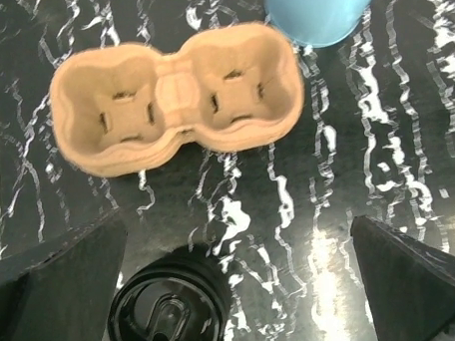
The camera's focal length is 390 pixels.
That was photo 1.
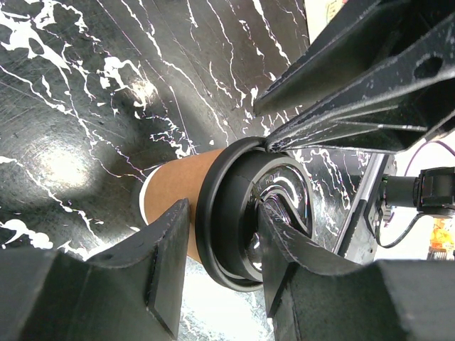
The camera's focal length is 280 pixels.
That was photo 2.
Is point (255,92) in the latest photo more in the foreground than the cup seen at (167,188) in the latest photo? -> Nope
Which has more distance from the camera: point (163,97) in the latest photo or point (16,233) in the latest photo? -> point (163,97) in the latest photo
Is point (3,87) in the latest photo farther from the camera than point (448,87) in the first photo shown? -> Nope
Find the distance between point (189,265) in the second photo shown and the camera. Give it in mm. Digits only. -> 244
